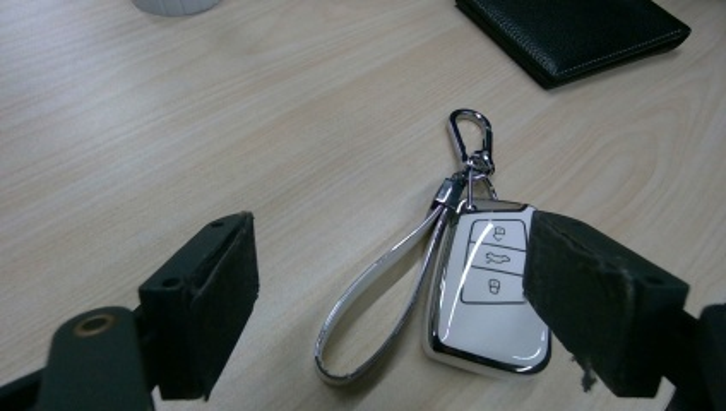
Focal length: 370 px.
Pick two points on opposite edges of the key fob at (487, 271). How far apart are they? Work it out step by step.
Physical size ≈ 6.3 cm
Endpoints: (487, 201), (487, 372)
Size in the image = 372 - 201 = 171 px
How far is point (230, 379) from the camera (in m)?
0.117
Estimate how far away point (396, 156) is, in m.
0.175
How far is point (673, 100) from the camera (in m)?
0.219
